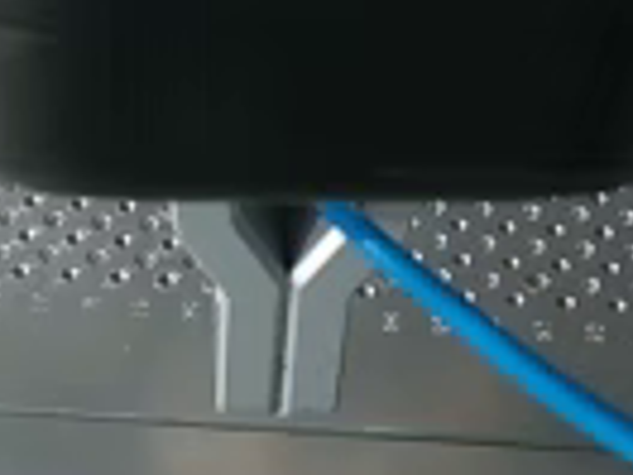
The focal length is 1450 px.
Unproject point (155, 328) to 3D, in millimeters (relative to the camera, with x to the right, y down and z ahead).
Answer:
(-63, 36, 566)

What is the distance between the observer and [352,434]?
1.779ft

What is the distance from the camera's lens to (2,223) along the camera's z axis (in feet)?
1.962

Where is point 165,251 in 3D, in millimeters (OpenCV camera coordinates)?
(-62, 6, 596)

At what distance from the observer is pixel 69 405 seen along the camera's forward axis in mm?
537

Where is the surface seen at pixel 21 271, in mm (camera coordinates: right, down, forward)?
(-119, 13, 581)

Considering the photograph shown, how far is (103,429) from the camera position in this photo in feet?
1.739

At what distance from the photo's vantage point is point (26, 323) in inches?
22.09

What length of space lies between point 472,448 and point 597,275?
106mm

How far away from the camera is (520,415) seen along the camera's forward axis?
0.554 meters

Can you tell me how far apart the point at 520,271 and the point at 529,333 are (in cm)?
3.3

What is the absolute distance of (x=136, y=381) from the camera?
54.8 cm

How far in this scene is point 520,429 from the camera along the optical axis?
0.550 metres

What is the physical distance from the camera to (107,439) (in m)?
0.528
